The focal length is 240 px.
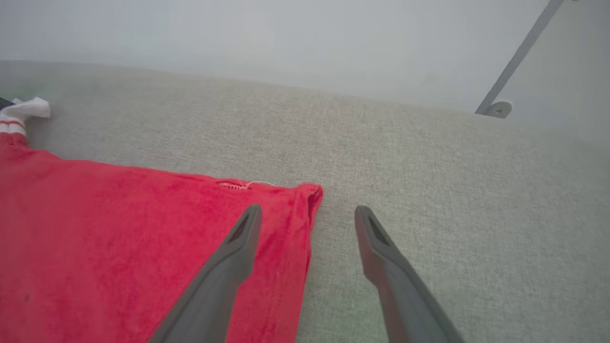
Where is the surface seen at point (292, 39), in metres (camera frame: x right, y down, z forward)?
(-0.019, -0.212, 0.376)

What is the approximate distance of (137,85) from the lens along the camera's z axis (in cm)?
28.8

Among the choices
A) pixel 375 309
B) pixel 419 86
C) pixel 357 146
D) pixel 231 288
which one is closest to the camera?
pixel 231 288

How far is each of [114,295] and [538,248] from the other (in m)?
0.29

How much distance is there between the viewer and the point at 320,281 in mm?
147

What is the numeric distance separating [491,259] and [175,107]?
0.31 metres

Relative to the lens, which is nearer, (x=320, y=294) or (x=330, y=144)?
(x=320, y=294)

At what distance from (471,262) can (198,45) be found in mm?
484

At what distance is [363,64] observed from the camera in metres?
0.39

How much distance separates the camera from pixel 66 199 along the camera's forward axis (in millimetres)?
169

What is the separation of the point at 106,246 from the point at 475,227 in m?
0.26

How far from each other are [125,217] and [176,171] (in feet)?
0.17

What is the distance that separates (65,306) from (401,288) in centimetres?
18.1

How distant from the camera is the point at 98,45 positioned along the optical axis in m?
0.44

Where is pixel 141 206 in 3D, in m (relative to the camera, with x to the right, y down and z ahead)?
(-0.118, 0.026, 0.169)

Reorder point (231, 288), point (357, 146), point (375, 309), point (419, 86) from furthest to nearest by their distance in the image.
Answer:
1. point (419, 86)
2. point (357, 146)
3. point (375, 309)
4. point (231, 288)

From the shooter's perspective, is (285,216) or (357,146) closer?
(285,216)

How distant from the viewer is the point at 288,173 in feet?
0.65

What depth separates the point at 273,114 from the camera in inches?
9.79

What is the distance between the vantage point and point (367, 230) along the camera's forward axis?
8.8 cm

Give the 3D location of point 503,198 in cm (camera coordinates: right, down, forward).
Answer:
(16.6, 2.3, 19.1)

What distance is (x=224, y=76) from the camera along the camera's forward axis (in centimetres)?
44.7

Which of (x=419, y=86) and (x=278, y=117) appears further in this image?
(x=419, y=86)
